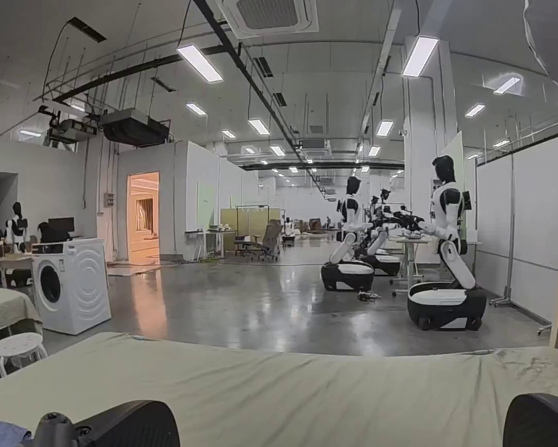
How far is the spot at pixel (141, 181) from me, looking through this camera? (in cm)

784 cm

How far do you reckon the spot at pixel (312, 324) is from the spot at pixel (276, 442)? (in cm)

227 cm

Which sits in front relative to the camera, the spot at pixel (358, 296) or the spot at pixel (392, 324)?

the spot at pixel (392, 324)

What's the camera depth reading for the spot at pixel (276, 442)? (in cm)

51 cm

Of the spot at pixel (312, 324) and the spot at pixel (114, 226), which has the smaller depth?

the spot at pixel (312, 324)

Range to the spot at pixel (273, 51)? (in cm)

650 cm

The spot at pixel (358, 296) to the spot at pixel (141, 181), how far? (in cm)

686 cm

